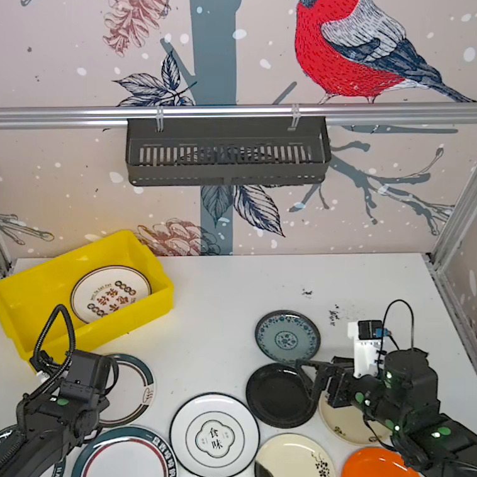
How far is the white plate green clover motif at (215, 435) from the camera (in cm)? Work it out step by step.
Real size ≈ 17.9 cm
Edges: (170, 435), (260, 435)
Size in pixels = 260 − 170 = 90 px
Focal length ≈ 460 px
Distance = focal length × real size ÷ size in pixels = 460 × 17.9 ÷ 90 = 91.5 cm
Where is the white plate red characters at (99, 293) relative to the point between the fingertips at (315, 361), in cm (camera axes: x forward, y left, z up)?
33.7, 46.3, 12.7
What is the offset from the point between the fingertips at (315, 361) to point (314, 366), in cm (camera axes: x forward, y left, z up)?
-8.0, 2.3, 0.3
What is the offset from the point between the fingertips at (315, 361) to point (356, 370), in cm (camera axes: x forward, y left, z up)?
-9.5, -4.1, -0.1
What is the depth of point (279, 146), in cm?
97.5
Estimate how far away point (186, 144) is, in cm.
97.6
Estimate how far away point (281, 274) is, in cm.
122.7
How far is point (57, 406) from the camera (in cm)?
62.5
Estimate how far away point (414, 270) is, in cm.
122.8
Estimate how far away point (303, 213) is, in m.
1.197
